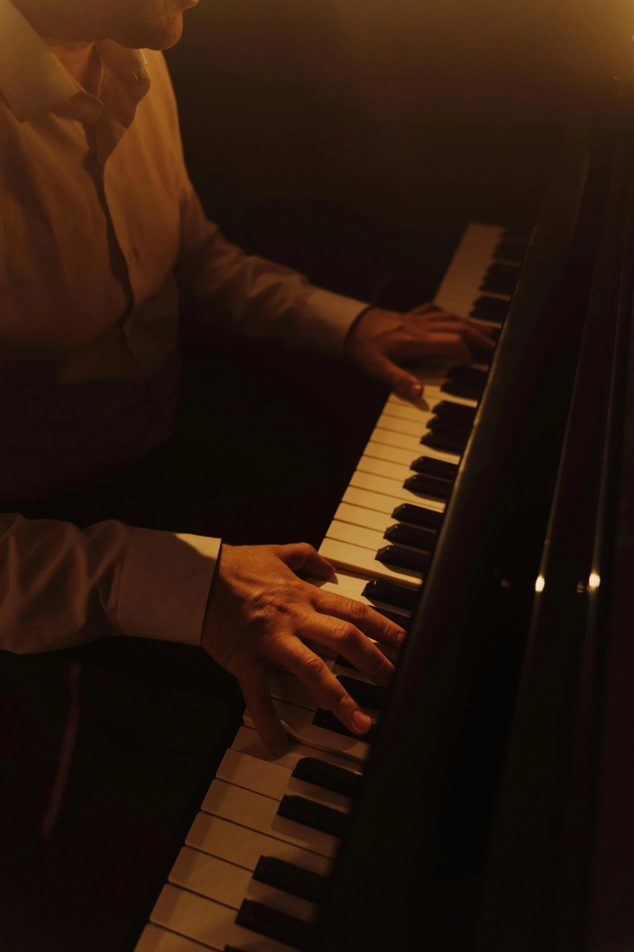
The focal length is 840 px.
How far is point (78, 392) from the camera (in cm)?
98.0
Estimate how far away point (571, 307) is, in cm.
84.1
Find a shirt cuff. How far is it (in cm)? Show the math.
Location: (166, 586)
Opposite edges: (151, 637), (183, 533)
Apparent size = √((183 − 151)² + (637 − 533)²) = 109 px
Real size ≈ 9.9 cm
Depth = focal length × real size ÷ apparent size = 840 × 9.9 ÷ 109 = 76.3 cm
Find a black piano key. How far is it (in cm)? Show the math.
Location: (290, 878)
Opposite edges: (257, 865), (323, 891)
Apparent size = √((323 − 257)² + (891 − 865)²) = 71 px
Real size ≈ 5.5 cm
Depth = focal length × real size ÷ apparent size = 840 × 5.5 ÷ 71 = 65.1 cm
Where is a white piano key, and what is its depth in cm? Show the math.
Location: (232, 884)
Opposite edges: (173, 865), (316, 913)
Apparent size = √((316 − 173)² + (913 − 865)²) = 151 px
Real size ≈ 11.7 cm
Depth = focal length × real size ÷ apparent size = 840 × 11.7 ÷ 151 = 65.1 cm
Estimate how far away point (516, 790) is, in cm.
52.0
